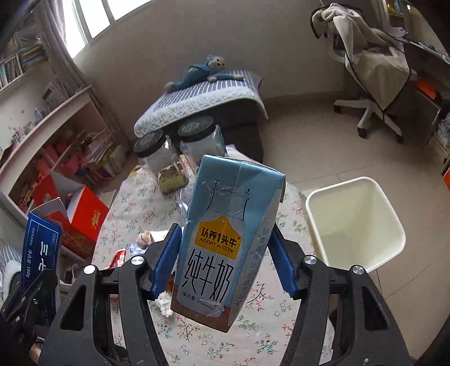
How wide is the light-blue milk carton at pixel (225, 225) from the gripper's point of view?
approx. 4.9 cm
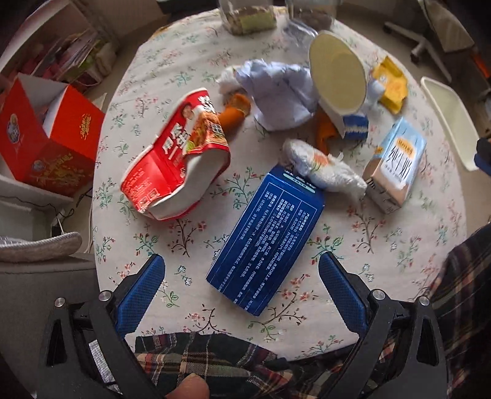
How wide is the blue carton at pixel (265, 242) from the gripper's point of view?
approx. 5.6 cm
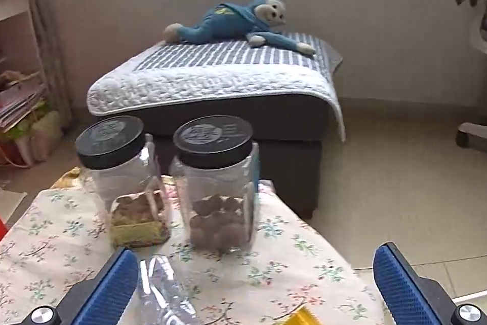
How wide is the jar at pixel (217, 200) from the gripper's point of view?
approx. 9.8 cm
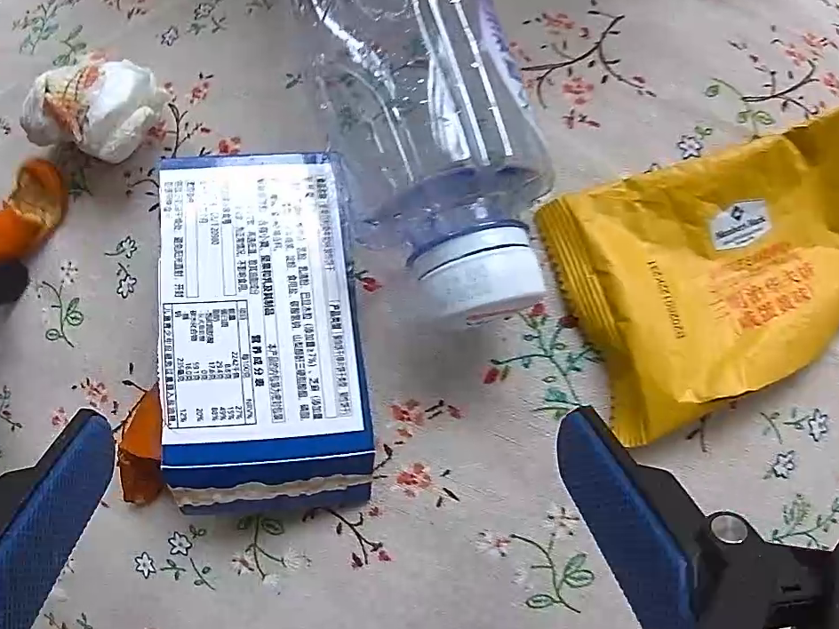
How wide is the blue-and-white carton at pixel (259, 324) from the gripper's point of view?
approx. 5.5 cm
